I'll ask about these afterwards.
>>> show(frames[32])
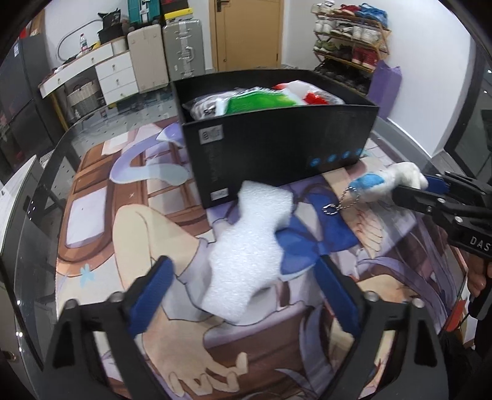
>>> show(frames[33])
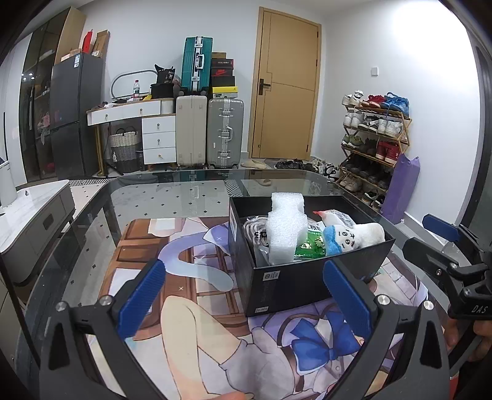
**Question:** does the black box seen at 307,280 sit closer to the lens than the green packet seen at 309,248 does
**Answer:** yes

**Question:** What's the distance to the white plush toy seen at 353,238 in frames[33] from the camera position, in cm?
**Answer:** about 16.3 centimeters

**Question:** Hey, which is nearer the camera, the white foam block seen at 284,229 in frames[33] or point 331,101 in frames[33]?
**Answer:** the white foam block seen at 284,229 in frames[33]

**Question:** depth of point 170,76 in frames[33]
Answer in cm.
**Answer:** about 139.5 centimeters

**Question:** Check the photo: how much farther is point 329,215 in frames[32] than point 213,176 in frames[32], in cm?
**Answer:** about 2.0 centimeters

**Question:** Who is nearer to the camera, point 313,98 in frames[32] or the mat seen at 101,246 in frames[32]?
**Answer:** the mat seen at 101,246 in frames[32]

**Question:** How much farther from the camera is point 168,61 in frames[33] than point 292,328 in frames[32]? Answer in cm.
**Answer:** 142.4 centimeters

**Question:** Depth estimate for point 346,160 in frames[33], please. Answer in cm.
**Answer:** about 173.3 centimeters

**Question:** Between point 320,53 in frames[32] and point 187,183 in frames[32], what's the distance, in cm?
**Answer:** about 181.4 centimeters

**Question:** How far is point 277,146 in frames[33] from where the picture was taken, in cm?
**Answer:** about 245.1 centimeters

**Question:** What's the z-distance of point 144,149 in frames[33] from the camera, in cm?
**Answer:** about 162.4 centimeters

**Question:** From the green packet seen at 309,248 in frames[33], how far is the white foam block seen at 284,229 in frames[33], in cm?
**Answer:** about 4.1 centimeters

